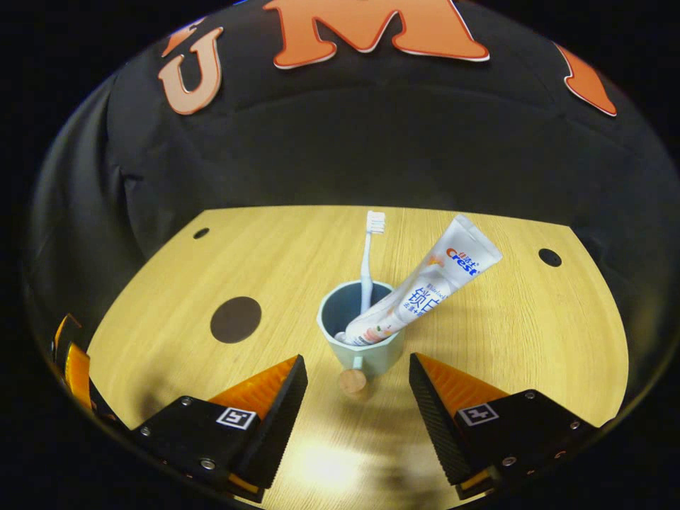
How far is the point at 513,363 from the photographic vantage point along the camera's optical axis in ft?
0.557

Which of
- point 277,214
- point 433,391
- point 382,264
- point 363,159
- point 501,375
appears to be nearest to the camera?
point 433,391

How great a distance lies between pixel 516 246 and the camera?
1.015 feet

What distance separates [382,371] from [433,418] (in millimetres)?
133

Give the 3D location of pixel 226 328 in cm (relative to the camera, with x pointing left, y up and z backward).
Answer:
(16.4, -11.6, -27.9)

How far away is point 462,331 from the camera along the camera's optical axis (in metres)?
0.223

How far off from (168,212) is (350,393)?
72.9 cm

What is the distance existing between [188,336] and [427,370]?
33.7 centimetres

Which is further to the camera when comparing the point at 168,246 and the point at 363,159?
the point at 168,246

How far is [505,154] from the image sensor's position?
0.272 metres

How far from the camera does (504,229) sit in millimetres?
347

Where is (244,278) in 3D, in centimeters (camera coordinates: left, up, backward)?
(16.1, -4.4, -35.5)

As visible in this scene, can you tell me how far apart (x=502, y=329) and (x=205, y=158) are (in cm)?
71.5

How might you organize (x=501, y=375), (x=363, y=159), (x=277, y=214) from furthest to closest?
(x=277, y=214)
(x=363, y=159)
(x=501, y=375)

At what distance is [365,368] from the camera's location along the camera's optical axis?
0.576 feet

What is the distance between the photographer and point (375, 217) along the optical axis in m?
0.147

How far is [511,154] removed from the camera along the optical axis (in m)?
0.267

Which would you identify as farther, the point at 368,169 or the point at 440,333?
the point at 368,169

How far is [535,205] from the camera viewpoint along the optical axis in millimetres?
318

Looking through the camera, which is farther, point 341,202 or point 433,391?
point 341,202

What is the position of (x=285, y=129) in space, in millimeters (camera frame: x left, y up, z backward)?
(108, 271, -363)

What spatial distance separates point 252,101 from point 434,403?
52.5 centimetres

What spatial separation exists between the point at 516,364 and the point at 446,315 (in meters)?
0.118
